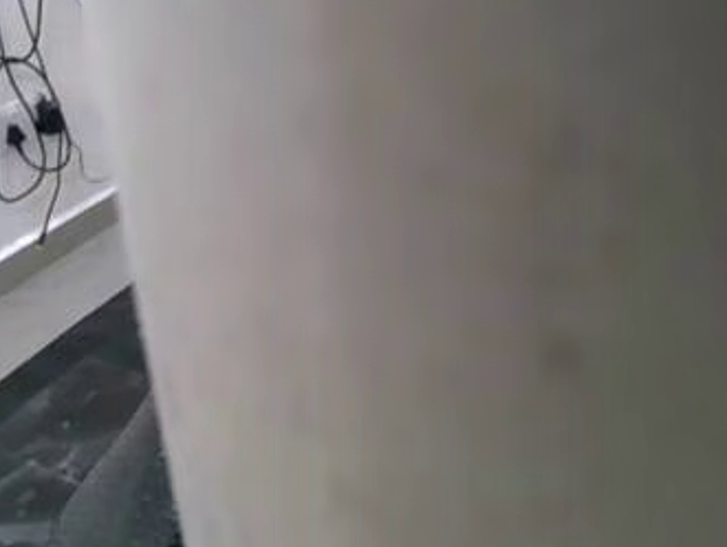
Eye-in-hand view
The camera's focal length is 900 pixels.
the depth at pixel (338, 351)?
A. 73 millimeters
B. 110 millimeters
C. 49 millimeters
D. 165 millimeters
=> C. 49 millimeters
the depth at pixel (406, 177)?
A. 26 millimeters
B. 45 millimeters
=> B. 45 millimeters
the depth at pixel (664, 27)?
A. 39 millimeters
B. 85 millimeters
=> A. 39 millimeters
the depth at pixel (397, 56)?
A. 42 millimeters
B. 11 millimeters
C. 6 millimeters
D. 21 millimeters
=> A. 42 millimeters
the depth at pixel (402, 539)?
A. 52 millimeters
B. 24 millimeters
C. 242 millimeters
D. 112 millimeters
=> A. 52 millimeters
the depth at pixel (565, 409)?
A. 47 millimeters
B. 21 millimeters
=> A. 47 millimeters
